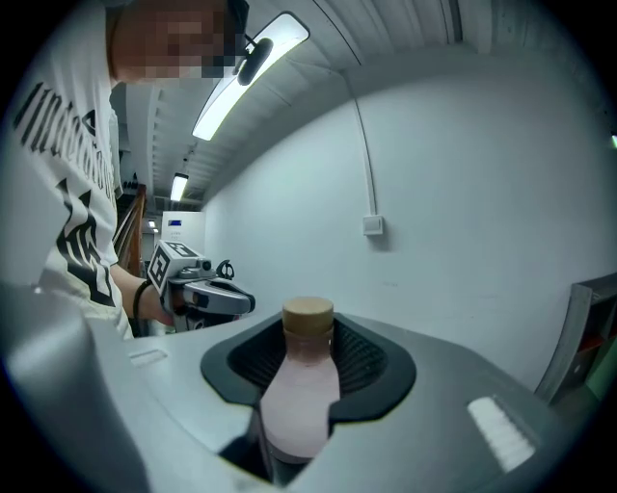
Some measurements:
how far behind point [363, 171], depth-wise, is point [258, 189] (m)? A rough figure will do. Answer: Roughly 0.6 m.
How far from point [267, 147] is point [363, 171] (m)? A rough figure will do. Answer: Roughly 1.1 m.
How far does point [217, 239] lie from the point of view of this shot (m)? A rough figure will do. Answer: Roughly 2.1 m.
